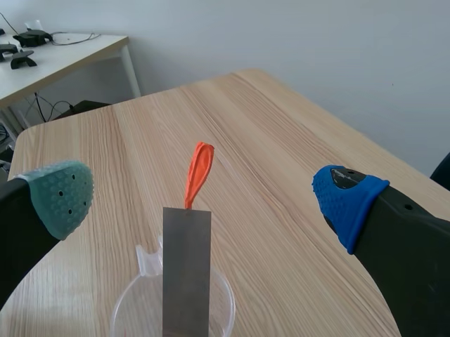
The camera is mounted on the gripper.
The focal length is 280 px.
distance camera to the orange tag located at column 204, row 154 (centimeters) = 23.5
